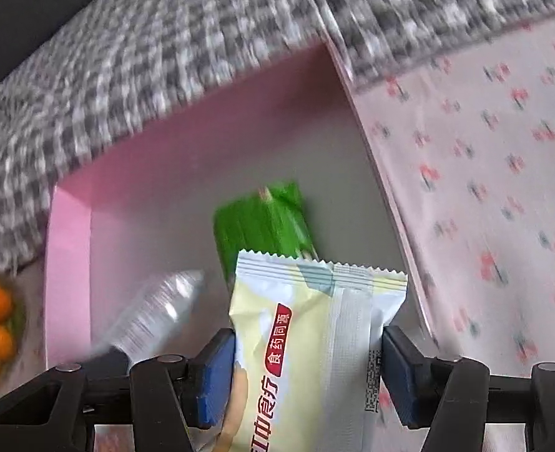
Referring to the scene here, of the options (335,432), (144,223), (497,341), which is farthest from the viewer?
(144,223)

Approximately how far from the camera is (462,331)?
0.220 metres

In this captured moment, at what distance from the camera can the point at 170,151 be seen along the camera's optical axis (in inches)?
13.74

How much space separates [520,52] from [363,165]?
148 mm

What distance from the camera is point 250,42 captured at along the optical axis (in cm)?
34.4

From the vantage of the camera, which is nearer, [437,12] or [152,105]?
[437,12]

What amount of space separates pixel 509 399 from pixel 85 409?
8.2 centimetres

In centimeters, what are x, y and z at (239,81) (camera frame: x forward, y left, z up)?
(30.4, 2.6, 9.7)

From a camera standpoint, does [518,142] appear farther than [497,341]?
Yes

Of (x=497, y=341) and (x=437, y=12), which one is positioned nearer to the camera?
(x=497, y=341)

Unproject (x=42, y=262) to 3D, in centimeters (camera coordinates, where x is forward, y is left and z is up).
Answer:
(44.1, 24.6, -3.7)

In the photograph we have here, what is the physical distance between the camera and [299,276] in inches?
5.34

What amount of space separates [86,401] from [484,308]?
0.200 m

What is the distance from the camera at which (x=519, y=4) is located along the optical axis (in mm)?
275

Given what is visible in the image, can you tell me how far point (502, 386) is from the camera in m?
0.082

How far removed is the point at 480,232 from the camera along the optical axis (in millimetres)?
243

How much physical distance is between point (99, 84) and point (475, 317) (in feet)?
1.251

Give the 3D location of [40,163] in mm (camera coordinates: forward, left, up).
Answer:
(416, 235, 61)

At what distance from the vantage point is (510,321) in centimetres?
21.0

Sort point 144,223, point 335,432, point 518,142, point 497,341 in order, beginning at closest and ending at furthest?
point 335,432, point 497,341, point 518,142, point 144,223

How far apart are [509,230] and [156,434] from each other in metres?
0.225

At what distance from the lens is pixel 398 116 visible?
31.5cm

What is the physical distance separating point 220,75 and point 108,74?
0.468 feet
